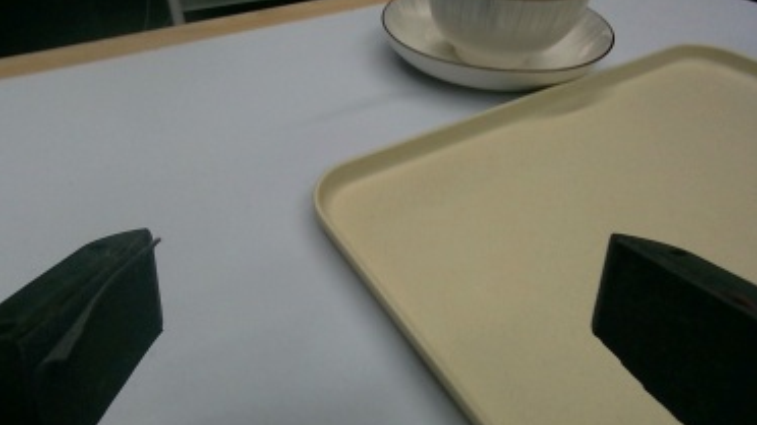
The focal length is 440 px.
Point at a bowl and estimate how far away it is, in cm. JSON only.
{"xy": [501, 19], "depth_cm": 29.3}
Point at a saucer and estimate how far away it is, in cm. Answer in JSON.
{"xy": [566, 55], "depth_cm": 34.0}
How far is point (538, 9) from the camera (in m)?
0.283
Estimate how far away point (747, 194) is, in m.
0.255
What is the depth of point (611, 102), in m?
0.322
